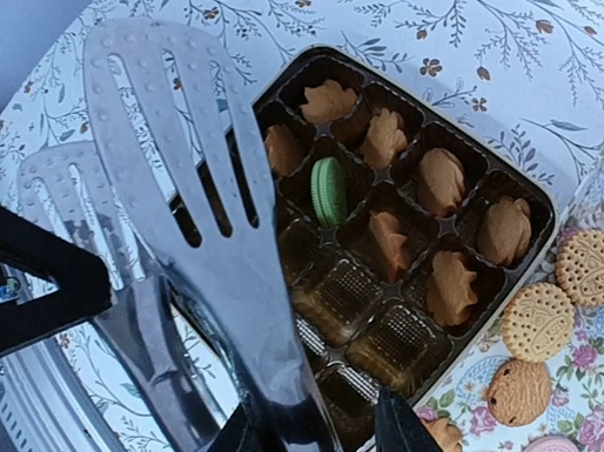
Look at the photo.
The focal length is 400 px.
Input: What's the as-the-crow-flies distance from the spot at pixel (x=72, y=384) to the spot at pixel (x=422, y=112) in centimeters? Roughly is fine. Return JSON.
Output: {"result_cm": 35}
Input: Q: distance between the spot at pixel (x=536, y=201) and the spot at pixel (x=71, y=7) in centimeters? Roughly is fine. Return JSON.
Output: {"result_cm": 58}
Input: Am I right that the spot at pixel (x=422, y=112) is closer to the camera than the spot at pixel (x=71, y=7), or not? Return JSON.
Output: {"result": true}
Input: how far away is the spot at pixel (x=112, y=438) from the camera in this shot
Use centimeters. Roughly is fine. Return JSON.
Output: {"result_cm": 28}
